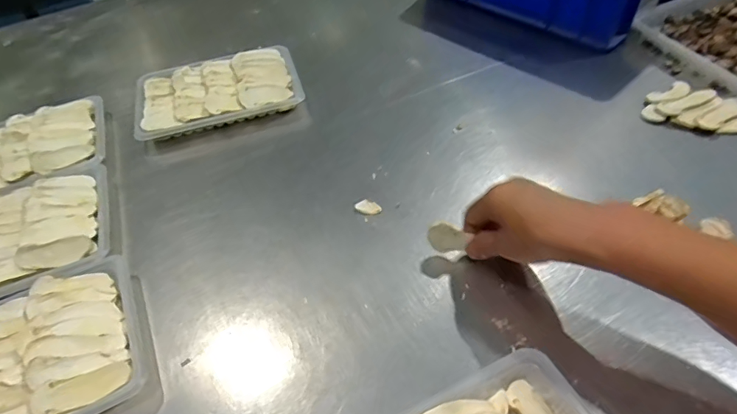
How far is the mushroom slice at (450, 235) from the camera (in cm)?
42.1
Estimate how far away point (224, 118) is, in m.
0.609
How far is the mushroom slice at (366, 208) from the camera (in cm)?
48.6
